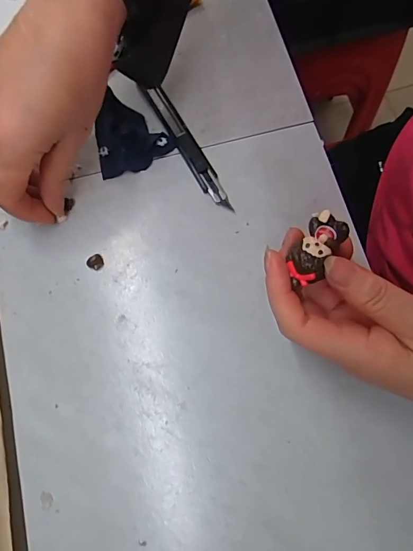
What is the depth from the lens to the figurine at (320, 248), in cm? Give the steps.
Edges: (334, 217), (293, 286)
True size parallel to the image plane ≈ 4.5 cm
Size in pixels = √((334 - 293)² + (286 - 217)²) = 80 px
Focal length ≈ 390 px
Distance = focal length · true size / size in pixels = 390 · 4.5 / 80 = 21.9 cm
